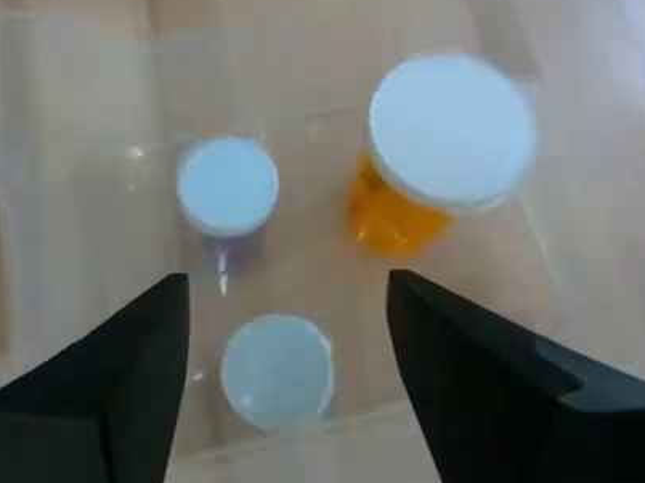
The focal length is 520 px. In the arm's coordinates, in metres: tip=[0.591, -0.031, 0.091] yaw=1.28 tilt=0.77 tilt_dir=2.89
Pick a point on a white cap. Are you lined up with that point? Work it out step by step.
White cap: at (451, 122)
Going straight down, the gripper lands at: (300, 313)
Error right in the picture ~ 0.040 m
Error up in the picture ~ 0.048 m
Picture right, in the arm's axes = (cos(yaw), sin(yaw)) = (cos(1.28), sin(1.28)) = (0.287, 0.958)
Picture up, in the arm's axes = (-sin(yaw), cos(yaw)) = (-0.958, 0.287)
Move = error right * picture right + error up * picture up = 0.040 * (0.287, 0.958) + 0.048 * (-0.958, 0.287) = (-0.035, 0.052) m
Goal = tip + move = (0.591, -0.031) + (-0.035, 0.052) = (0.556, 0.021) m
Length of the move = sqrt((-0.035)**2 + 0.052**2) = 0.063 m
Lined up (within 0.02 m)? 0.063 >= 0.02, so no
